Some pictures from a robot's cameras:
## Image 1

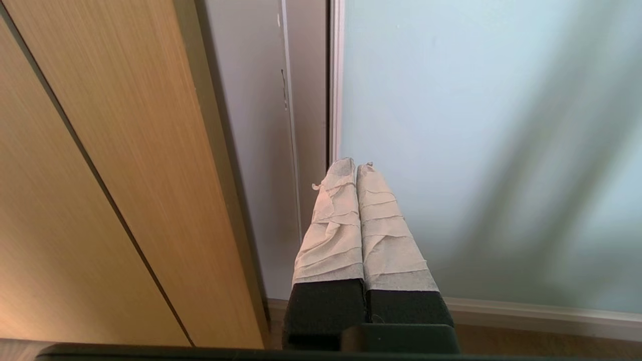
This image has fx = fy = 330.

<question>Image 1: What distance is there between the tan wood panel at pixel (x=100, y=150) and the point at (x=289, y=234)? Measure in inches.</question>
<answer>about 13 inches</answer>
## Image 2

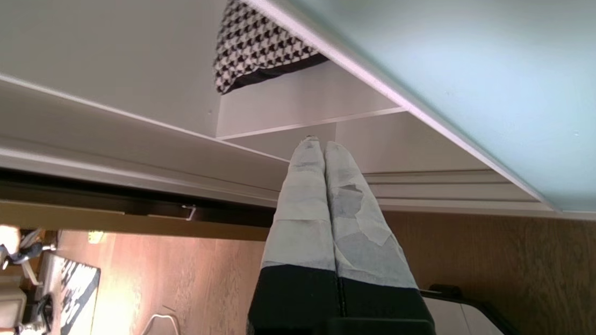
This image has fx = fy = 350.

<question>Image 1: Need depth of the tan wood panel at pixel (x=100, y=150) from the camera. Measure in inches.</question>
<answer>about 17 inches</answer>
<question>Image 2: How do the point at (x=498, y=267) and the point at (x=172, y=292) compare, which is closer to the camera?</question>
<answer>the point at (x=498, y=267)</answer>
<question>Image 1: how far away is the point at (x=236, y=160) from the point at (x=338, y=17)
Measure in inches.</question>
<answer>about 10 inches</answer>
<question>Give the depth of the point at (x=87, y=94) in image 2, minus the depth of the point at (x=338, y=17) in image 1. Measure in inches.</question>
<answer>6 inches</answer>
